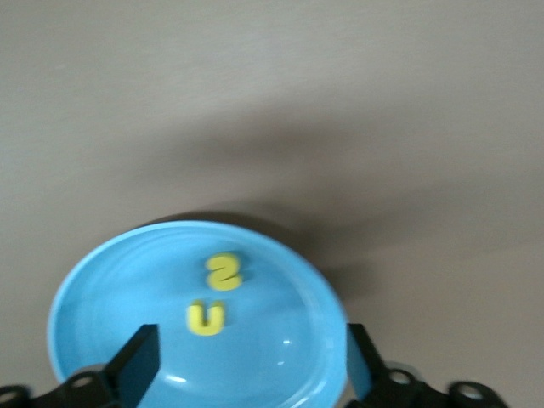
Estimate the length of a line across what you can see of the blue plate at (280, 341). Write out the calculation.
Actual span ≈ 18.4 cm
Edges: (50, 314), (342, 314)
Span in pixels = 342 − 50 = 292 px
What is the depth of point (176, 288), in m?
0.22
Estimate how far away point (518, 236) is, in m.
0.22
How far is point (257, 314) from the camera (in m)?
0.23
